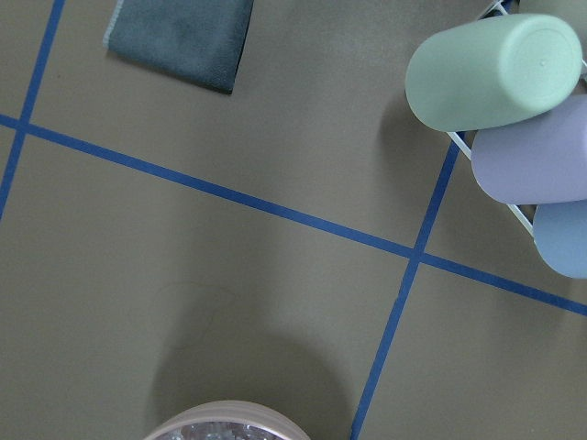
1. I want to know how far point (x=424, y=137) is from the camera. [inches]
about 15.7in
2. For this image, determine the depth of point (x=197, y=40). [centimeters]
about 39.0cm
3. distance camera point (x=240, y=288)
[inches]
about 16.3in
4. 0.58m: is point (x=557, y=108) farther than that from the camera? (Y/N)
N
